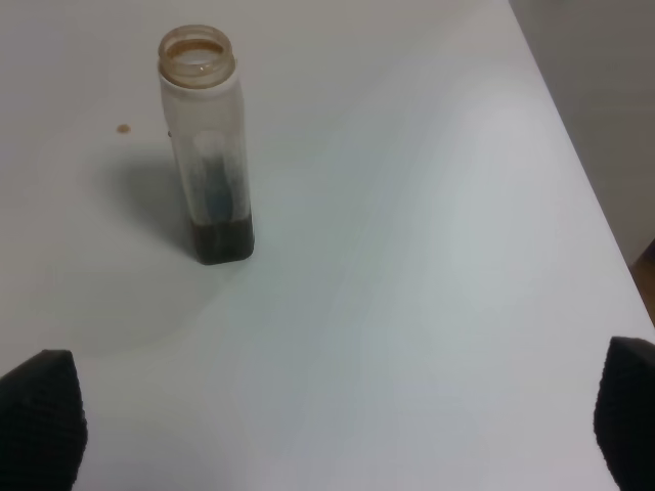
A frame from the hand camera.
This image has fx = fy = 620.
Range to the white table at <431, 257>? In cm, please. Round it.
Close to 43 centimetres.

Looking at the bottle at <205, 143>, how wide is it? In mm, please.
About 39 millimetres across.

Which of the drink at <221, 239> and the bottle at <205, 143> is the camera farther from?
It's the drink.

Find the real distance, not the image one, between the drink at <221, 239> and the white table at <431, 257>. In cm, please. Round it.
Best guess: 14 centimetres.

